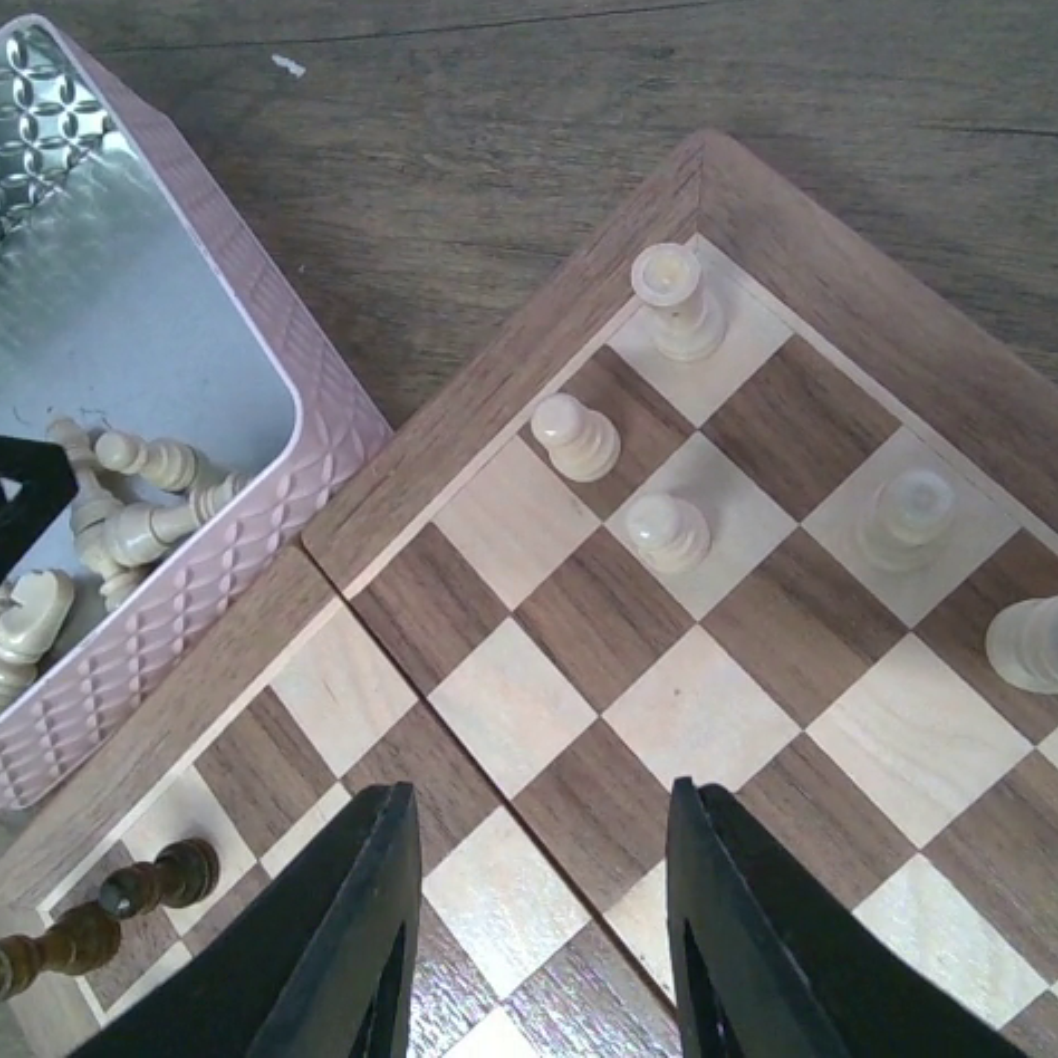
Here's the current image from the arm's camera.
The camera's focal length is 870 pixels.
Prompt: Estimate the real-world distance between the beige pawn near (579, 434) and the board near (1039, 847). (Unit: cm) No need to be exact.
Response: 12 centimetres

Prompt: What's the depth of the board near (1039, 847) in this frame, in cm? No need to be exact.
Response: 16 centimetres

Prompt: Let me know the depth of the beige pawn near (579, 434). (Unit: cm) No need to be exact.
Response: 18 centimetres

